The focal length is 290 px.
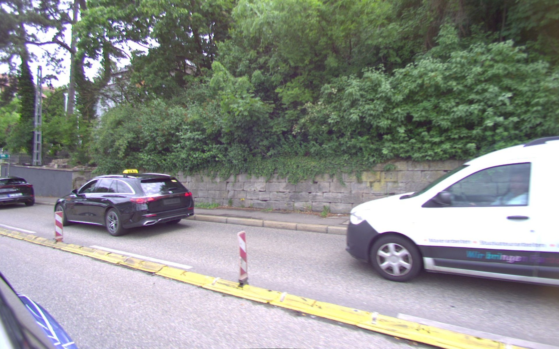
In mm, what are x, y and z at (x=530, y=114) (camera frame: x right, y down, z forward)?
(5204, -1166, 5915)

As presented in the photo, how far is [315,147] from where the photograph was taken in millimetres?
8682

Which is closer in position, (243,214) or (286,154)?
(243,214)

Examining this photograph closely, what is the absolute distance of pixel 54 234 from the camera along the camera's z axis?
294 inches

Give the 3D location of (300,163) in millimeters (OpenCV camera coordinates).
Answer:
(794, -300, 8962)

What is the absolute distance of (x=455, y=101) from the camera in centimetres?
662

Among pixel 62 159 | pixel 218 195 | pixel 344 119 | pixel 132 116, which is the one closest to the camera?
pixel 344 119

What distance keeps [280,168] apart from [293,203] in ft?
3.69

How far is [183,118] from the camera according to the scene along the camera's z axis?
38.0ft

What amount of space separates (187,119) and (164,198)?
14.5 ft

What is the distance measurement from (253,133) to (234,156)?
1140mm

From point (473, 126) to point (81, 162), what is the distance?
21.3 metres

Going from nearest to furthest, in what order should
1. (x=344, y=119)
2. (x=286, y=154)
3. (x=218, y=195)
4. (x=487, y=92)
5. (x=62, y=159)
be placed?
(x=487, y=92)
(x=344, y=119)
(x=286, y=154)
(x=218, y=195)
(x=62, y=159)

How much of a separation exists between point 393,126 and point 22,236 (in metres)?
9.63

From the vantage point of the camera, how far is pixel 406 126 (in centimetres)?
727

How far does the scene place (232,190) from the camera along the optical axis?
34.5 ft

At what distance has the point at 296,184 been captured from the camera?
29.7 feet

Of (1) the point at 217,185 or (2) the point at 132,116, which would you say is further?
(2) the point at 132,116

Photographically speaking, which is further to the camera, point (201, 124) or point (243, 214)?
point (201, 124)

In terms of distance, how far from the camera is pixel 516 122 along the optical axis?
19.8 ft

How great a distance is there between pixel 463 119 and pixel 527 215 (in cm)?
423

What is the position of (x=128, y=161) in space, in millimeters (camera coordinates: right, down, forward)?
(-6657, -546, 13199)

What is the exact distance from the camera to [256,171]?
389 inches
